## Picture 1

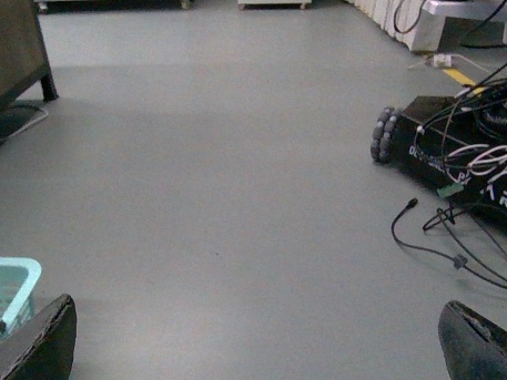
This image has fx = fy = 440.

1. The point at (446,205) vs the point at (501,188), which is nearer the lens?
Of the point at (446,205) and the point at (501,188), the shallower in depth is the point at (501,188).
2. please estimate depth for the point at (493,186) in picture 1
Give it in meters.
Looking through the camera, the point at (493,186) in picture 1 is about 0.97 metres away.
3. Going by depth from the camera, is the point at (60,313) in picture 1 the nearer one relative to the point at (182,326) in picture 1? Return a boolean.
true
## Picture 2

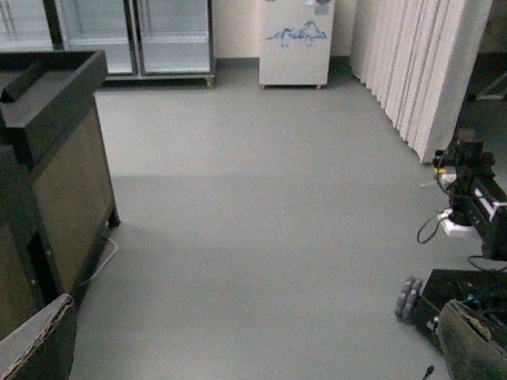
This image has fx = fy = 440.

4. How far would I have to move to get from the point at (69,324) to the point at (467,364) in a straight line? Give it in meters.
Between the point at (69,324) and the point at (467,364), the distance is 0.08 metres.
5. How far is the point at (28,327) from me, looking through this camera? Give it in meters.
The camera is separated from the point at (28,327) by 0.08 metres.
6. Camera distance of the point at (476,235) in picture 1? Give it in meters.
The point at (476,235) in picture 1 lies at roughly 0.98 metres from the camera.
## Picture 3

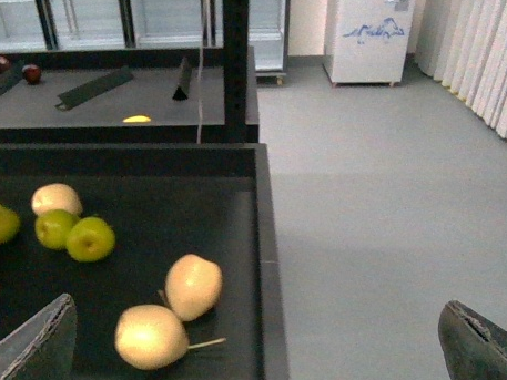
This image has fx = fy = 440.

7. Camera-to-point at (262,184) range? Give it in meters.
Looking through the camera, the point at (262,184) is about 0.81 metres away.
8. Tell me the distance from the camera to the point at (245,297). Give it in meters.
The camera is separated from the point at (245,297) by 0.67 metres.
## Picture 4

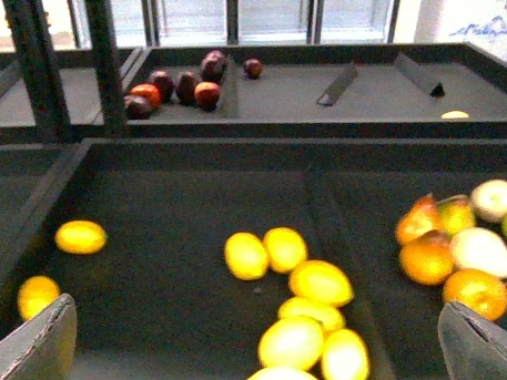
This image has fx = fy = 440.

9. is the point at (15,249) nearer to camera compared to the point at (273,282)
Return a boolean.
true
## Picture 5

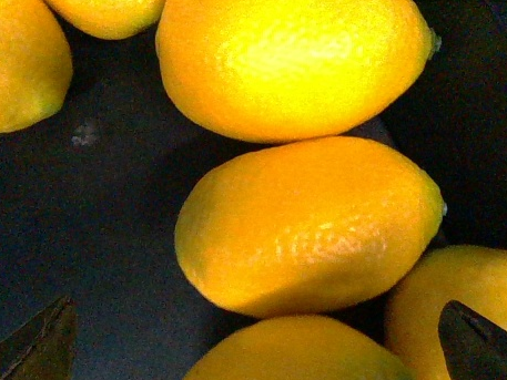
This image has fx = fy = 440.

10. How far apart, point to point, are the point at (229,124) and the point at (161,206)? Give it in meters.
Measured in 3D, the distance from the point at (229,124) to the point at (161,206) is 0.06 metres.
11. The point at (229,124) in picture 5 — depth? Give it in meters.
The estimated depth of the point at (229,124) in picture 5 from the camera is 0.14 metres.
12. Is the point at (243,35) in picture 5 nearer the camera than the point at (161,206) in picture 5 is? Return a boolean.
true
